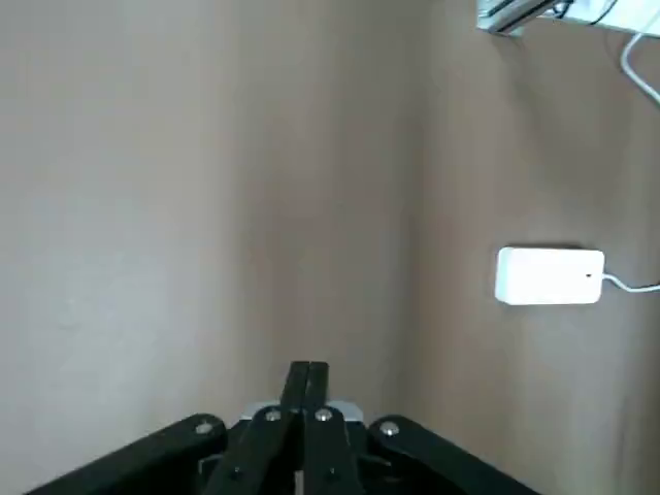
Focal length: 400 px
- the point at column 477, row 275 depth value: 0.623 m.
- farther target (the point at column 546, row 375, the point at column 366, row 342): The point at column 546, row 375.
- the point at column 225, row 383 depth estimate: 0.534 m.
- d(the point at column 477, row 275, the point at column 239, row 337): 0.370 m.
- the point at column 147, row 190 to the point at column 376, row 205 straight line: 0.299 m.
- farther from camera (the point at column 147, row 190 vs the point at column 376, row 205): The point at column 376, row 205.
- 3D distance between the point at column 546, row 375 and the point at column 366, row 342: 0.341 m.
